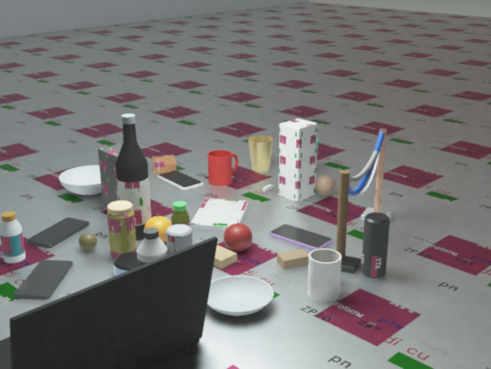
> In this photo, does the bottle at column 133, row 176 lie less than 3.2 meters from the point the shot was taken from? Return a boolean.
true
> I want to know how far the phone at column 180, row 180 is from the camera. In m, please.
1.99
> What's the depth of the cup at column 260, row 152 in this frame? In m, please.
2.04
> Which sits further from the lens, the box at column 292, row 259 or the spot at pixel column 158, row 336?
box at column 292, row 259
